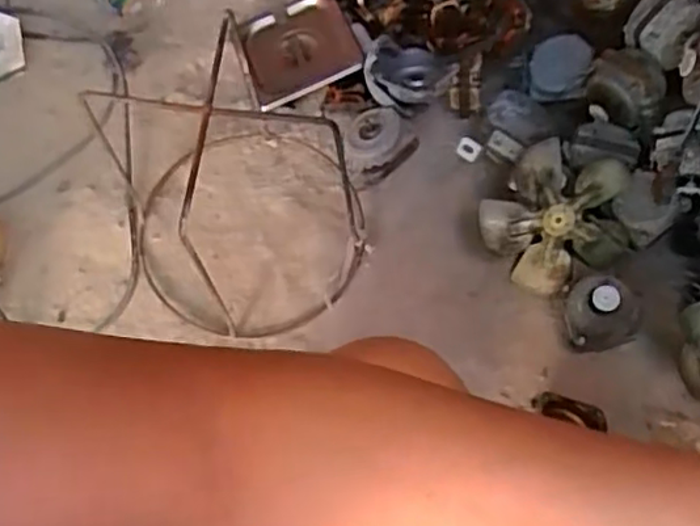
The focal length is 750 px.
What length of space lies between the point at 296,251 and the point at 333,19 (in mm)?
350

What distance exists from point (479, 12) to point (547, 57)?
10.6 cm

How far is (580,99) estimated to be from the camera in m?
0.951

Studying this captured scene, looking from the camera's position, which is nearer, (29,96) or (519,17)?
(519,17)

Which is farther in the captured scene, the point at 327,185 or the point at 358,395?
the point at 327,185

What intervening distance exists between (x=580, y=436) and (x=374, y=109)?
29.68 inches

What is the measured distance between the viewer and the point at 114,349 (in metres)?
0.295

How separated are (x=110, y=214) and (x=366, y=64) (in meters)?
0.372

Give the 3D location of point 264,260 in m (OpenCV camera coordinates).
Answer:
(-0.105, -0.001, 0.947)

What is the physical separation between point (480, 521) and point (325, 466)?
0.064m

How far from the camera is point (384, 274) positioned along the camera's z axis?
3.253 ft

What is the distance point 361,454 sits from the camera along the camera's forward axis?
0.286 metres

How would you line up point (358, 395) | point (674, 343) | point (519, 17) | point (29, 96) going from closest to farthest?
point (358, 395)
point (674, 343)
point (519, 17)
point (29, 96)

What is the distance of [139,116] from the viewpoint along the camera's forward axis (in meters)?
1.052

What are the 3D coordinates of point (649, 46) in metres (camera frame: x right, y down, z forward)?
(0.349, -0.249, 0.881)

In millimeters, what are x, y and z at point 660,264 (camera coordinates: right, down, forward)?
(399, 2, 944)

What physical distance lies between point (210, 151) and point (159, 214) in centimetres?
12.0

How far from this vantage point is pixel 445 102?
3.355ft

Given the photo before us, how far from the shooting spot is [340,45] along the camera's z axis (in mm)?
1062

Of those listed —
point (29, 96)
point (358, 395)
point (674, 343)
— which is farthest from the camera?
point (29, 96)

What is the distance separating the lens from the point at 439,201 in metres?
1.002

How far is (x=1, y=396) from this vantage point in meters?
0.250

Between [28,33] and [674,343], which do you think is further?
[28,33]
